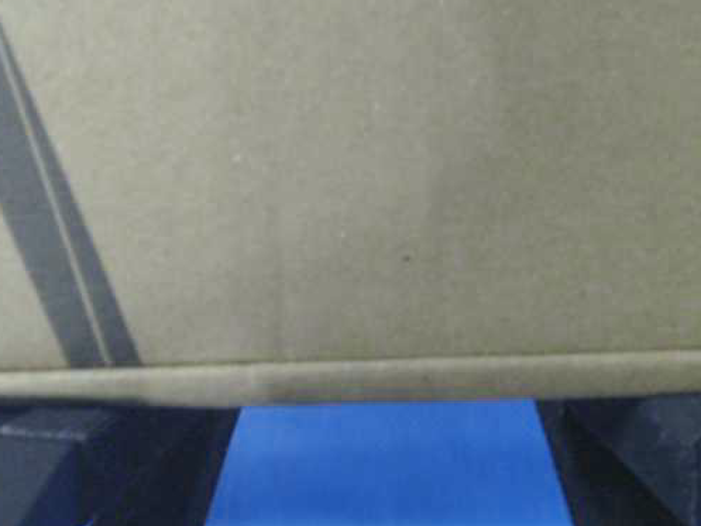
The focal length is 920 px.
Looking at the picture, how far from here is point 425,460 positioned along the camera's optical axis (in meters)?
0.212

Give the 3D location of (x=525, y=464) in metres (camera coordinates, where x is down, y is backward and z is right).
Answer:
(0.047, -0.211, 0.041)

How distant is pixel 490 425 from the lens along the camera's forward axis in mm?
212

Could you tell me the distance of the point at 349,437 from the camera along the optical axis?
8.36 inches

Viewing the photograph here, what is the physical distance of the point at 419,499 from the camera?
212 millimetres

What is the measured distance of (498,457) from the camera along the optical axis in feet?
0.693

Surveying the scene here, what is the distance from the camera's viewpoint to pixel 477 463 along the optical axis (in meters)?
0.211

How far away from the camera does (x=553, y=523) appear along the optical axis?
0.211m

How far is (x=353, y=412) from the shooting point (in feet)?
0.700

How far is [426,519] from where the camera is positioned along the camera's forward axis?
0.212 meters

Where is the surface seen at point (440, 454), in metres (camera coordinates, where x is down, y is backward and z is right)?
(0.045, -0.212, 0.021)
